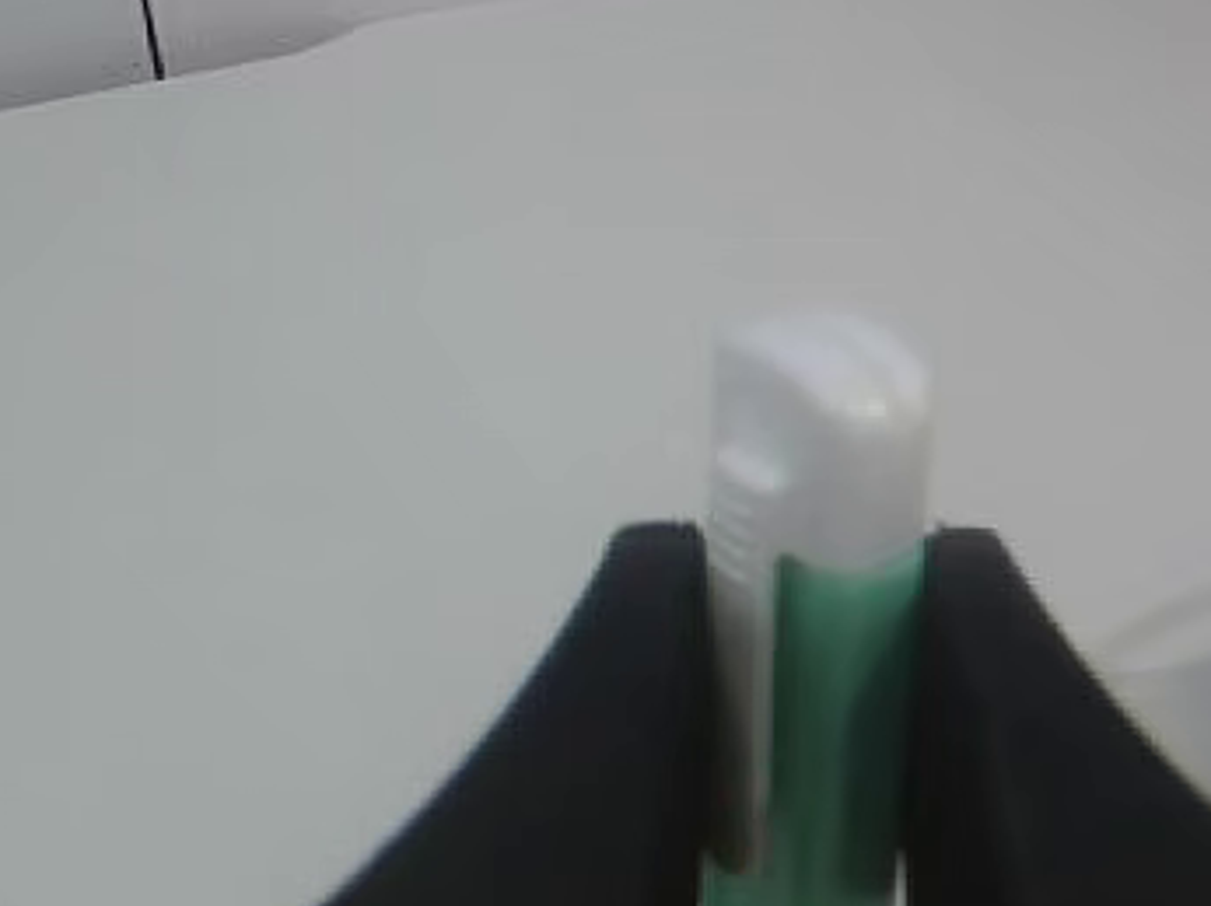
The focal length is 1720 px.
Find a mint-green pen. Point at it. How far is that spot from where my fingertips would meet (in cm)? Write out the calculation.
Where the fingertips would meet: pixel (808, 653), depth ≈ 12.0 cm
Mint-green pen: pixel (817, 522), depth ≈ 10.0 cm
Forward = object depth − fingertip depth = 10.0 − 12.0 = -2.0 cm
Right of the fingertips ≈ 0.0 cm
Down from the fingertips ≈ -1.3 cm
Straight-line distance = √(forward² + right² + down²) = √((-2.0)² + 0.0² + (-1.3)²) = 2.4 cm
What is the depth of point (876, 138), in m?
0.736
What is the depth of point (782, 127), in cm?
74.8
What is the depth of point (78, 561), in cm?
49.3
